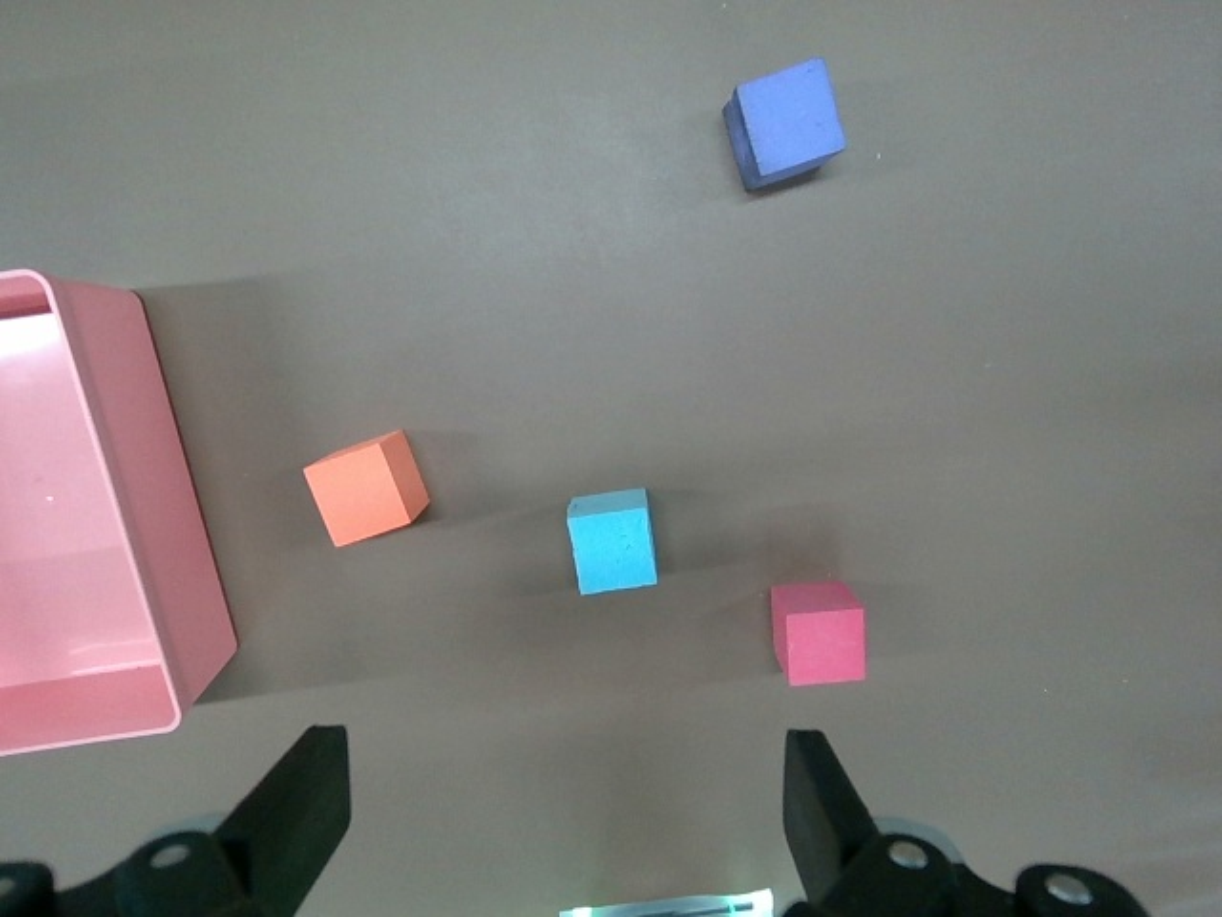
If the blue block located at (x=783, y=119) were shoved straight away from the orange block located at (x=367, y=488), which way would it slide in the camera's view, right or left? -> right
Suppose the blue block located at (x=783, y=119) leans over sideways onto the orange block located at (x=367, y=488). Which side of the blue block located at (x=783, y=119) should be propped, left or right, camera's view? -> left
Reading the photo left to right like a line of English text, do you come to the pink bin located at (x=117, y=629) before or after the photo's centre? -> before
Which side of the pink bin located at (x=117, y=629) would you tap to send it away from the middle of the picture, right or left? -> right
